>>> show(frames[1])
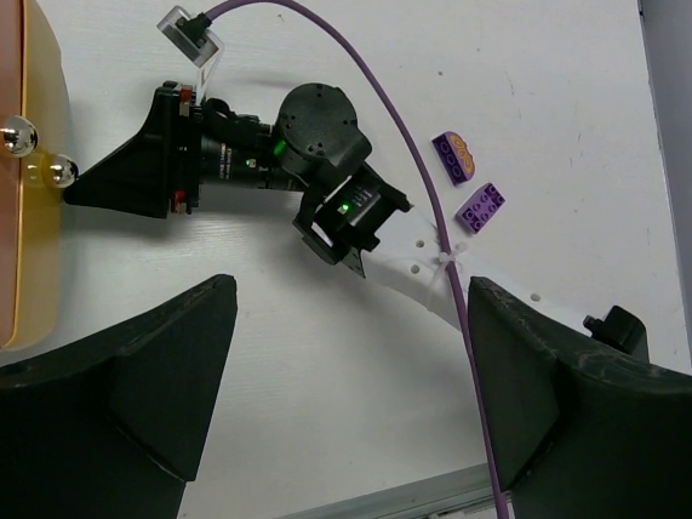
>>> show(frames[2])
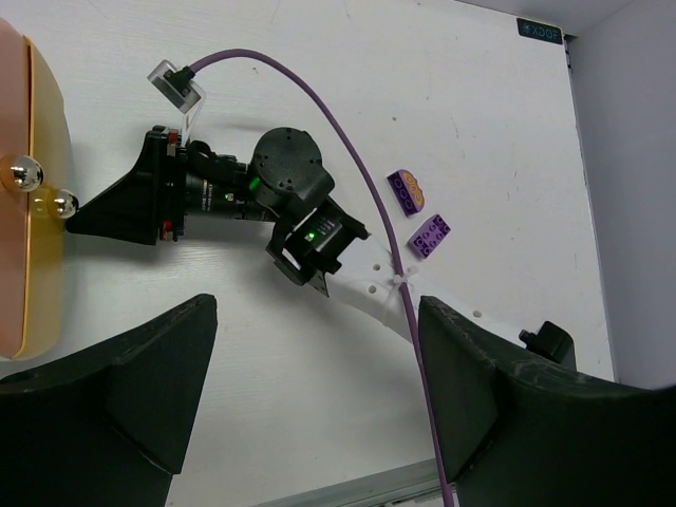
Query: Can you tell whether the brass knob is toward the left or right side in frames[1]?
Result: left
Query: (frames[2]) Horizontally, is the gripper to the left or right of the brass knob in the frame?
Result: right
